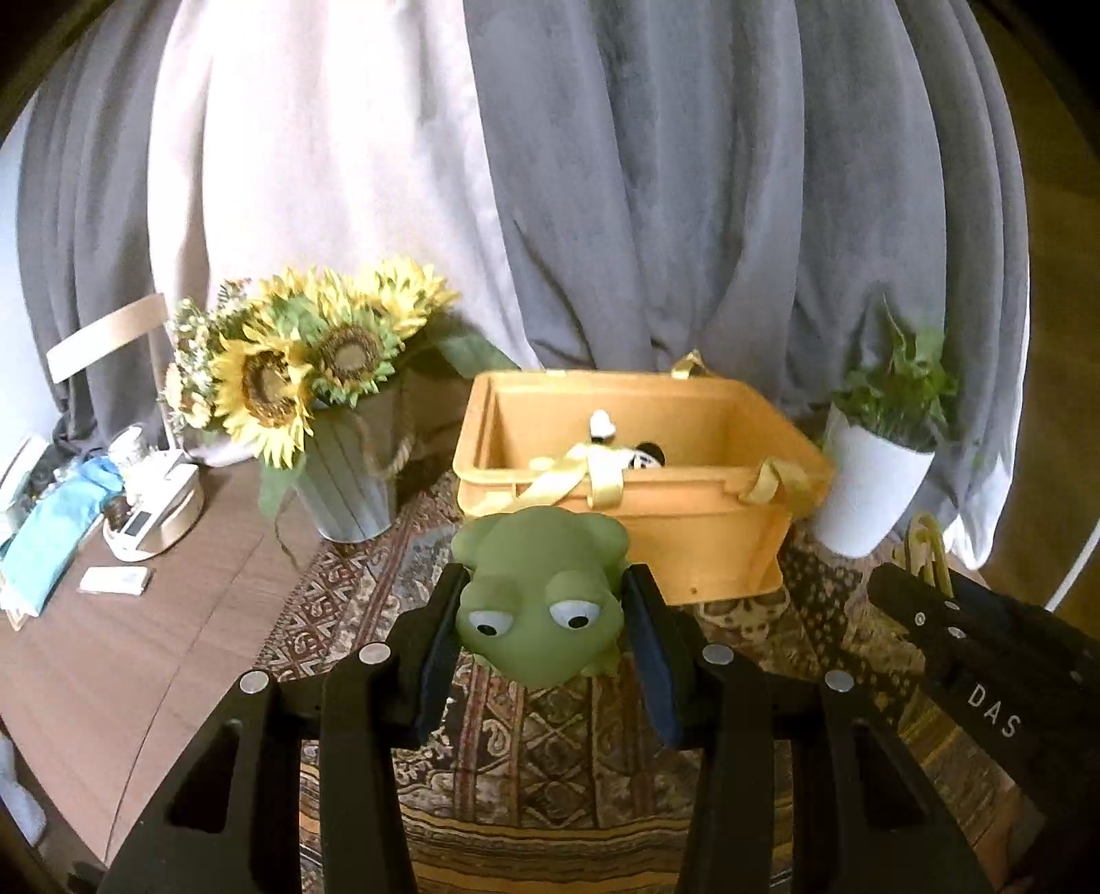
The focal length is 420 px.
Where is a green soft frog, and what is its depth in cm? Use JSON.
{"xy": [544, 606], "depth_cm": 8.8}
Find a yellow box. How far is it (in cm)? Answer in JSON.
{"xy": [695, 544], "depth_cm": 31.7}
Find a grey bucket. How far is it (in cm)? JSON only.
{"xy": [344, 475], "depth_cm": 34.8}
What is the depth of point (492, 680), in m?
0.286
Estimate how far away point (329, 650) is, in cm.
29.3
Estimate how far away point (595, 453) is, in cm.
26.2
